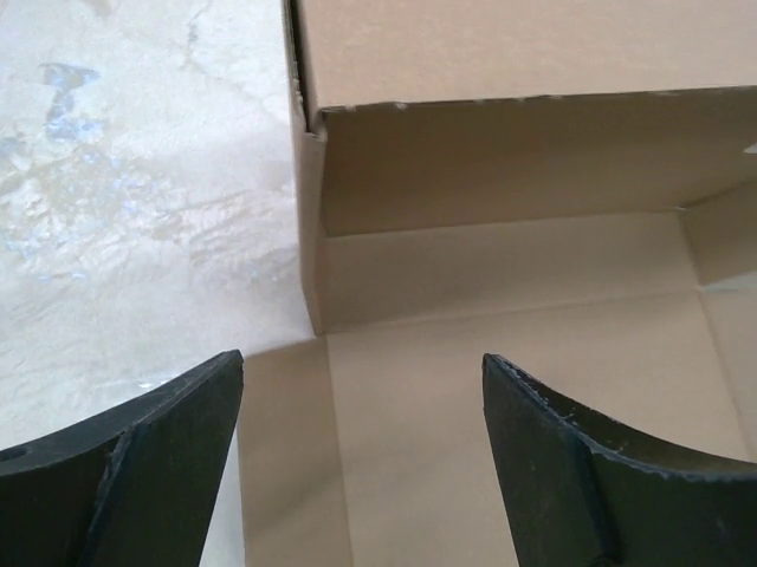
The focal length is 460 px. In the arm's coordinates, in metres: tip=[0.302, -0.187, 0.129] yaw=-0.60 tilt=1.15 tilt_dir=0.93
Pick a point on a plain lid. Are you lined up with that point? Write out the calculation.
Plain lid: pixel (387, 50)
Spot straight below the gripper: (346, 393)
Error right in the image ~ 0.000 m
Error up in the image ~ 0.058 m
Image right, in the arm's axes = (cos(yaw), sin(yaw)) = (cos(-0.60), sin(-0.60)) = (0.825, -0.565)
Image up, in the arm's axes = (-sin(yaw), cos(yaw)) = (0.565, 0.825)
Move = error right * image right + error up * image up = 0.000 * (0.825, -0.565) + 0.058 * (0.565, 0.825) = (0.033, 0.048) m
New position = tip + move = (0.302, -0.187) + (0.033, 0.048) = (0.335, -0.139) m
Distance to move = sqrt(0.033**2 + 0.048**2) = 0.058 m
Lined up (within 0.02 m)? 0.058 >= 0.02, so no
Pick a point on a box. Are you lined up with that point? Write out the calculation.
Box: pixel (574, 265)
Spot straight below the gripper: (346, 393)
Error right in the image ~ 0.146 m
Error up in the image ~ 0.084 m
Image right, in the arm's axes = (cos(yaw), sin(yaw)) = (cos(-0.60), sin(-0.60)) = (0.825, -0.565)
Image up, in the arm's axes = (-sin(yaw), cos(yaw)) = (0.565, 0.825)
Move = error right * image right + error up * image up = 0.146 * (0.825, -0.565) + 0.084 * (0.565, 0.825) = (0.168, -0.013) m
New position = tip + move = (0.302, -0.187) + (0.168, -0.013) = (0.470, -0.200) m
Distance to move = sqrt(0.168**2 + (-0.013)**2) = 0.169 m
Lined up (within 0.02 m)? 0.169 >= 0.02, so no
